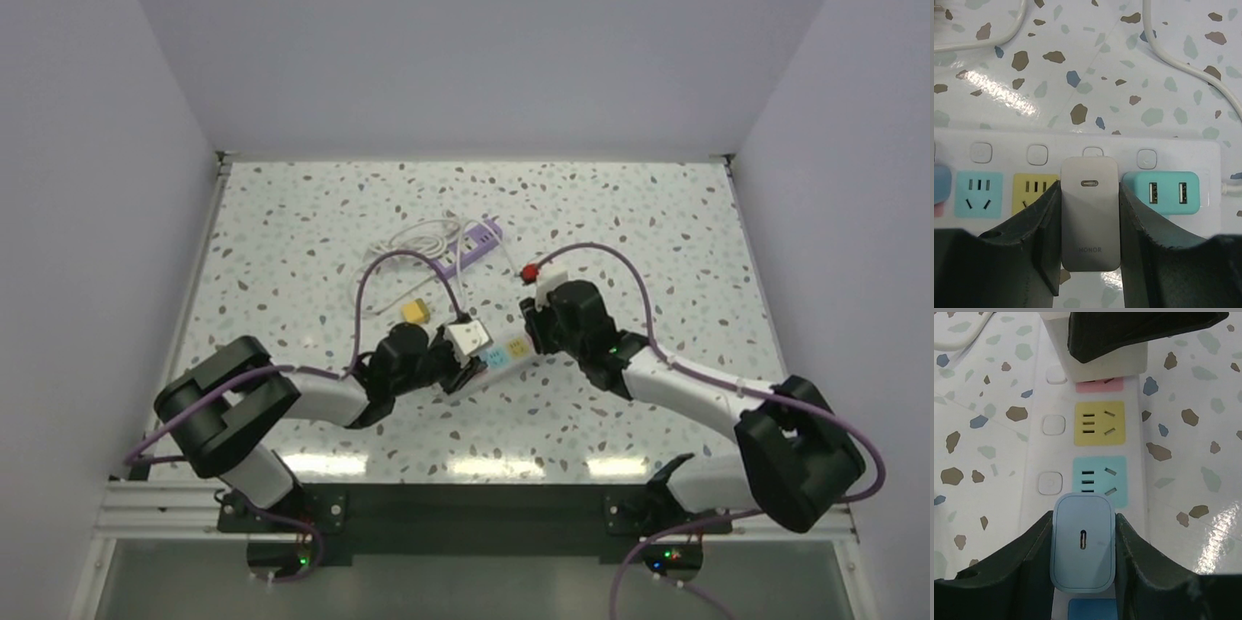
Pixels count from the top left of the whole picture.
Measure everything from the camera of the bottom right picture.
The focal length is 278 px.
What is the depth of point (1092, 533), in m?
0.12
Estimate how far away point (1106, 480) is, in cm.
17.1
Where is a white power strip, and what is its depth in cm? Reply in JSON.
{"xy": [1054, 398], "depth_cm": 19.3}
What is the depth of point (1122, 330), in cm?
13.4
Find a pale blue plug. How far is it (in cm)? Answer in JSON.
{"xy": [1084, 547], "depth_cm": 11.7}
